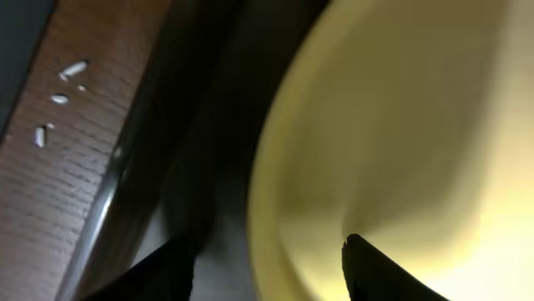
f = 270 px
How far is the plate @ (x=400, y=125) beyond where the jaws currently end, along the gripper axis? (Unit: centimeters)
The gripper's remaining advance to be level with the plate @ (x=400, y=125) is 2.0 centimeters.
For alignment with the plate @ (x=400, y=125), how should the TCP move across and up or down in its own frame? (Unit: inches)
Aligning the claw with the plate @ (x=400, y=125) in the tool frame takes 1.9 inches right and 1.5 inches up.
